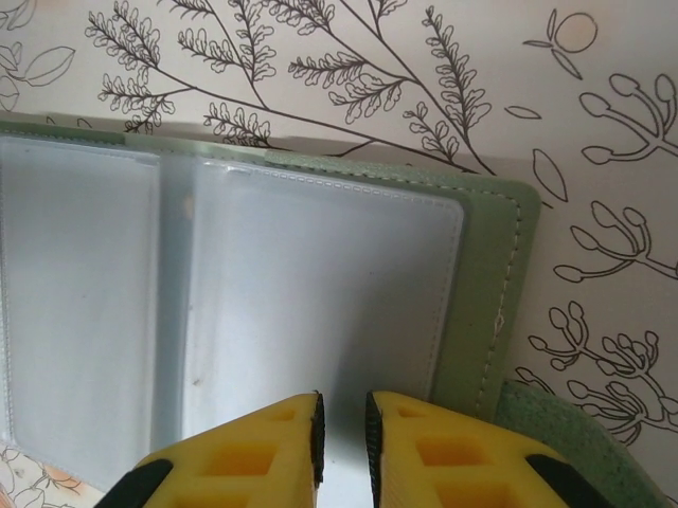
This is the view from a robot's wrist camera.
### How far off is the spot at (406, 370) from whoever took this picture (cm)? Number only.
9.0

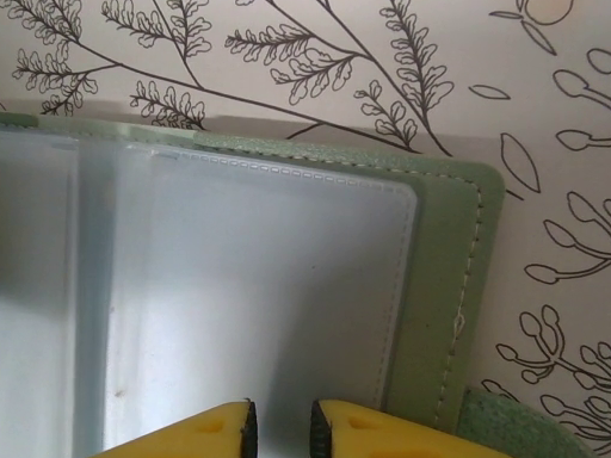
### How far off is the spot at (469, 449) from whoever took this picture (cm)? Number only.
6.9

